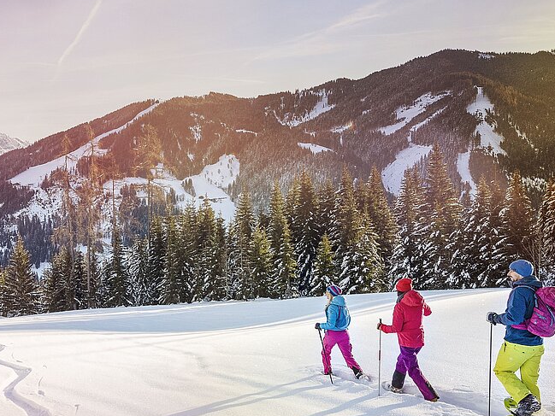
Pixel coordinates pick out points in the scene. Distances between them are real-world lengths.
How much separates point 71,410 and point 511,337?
533 centimetres

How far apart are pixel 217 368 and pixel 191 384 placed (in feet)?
4.58

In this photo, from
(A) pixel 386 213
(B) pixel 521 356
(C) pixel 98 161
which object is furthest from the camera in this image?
(A) pixel 386 213

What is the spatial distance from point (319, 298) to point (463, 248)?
71.3 feet

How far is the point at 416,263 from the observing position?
49.6 m

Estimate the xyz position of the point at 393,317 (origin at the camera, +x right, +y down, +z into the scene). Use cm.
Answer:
(132, 150, 889)

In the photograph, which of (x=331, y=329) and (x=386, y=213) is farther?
(x=386, y=213)

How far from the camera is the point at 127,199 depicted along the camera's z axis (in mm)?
51983

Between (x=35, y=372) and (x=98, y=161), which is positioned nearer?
(x=35, y=372)

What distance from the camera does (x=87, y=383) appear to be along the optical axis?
9167mm

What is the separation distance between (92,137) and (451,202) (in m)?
28.0

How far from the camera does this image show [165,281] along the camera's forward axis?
48193 mm

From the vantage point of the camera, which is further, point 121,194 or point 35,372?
point 121,194

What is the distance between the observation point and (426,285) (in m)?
47.9

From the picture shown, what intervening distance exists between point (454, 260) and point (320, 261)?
8.83 m

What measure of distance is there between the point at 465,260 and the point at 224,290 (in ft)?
54.2

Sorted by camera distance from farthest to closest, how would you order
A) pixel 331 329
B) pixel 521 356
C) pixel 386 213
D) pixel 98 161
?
pixel 386 213 > pixel 98 161 > pixel 331 329 > pixel 521 356

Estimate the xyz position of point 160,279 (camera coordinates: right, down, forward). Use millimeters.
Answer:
(-10505, 6367, 49614)

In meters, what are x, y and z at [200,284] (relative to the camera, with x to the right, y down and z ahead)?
(-6.73, 6.34, 47.39)

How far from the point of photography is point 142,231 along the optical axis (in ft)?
199

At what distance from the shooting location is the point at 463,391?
9374mm

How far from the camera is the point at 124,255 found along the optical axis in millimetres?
50398

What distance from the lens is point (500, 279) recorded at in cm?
4662
